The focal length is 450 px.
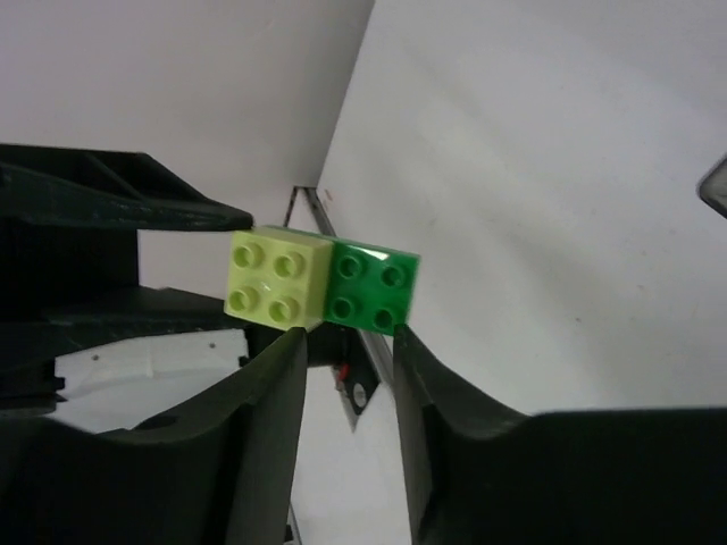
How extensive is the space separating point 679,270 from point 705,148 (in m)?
0.066

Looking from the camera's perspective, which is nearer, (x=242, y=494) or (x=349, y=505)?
(x=242, y=494)

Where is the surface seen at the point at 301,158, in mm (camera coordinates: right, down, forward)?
(-110, -202, 773)

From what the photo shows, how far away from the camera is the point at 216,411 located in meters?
0.079

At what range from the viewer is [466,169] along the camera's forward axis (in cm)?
40.3

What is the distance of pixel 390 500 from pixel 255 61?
60.8cm

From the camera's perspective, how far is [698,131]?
0.776 feet

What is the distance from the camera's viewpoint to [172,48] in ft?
1.922

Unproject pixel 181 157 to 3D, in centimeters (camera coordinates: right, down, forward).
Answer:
(-28.7, -18.4, 69.4)

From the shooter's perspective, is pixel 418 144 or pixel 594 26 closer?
pixel 594 26

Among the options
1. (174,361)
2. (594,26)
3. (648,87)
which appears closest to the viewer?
(648,87)

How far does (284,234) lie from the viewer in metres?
0.164

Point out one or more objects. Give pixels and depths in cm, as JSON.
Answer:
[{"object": "green brick", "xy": [373, 284], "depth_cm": 16.2}]

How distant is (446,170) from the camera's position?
428 mm

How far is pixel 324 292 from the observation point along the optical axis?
0.167 metres

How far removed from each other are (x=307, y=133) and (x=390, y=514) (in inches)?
22.66

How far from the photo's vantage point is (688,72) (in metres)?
0.240

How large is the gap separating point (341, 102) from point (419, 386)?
0.705 meters
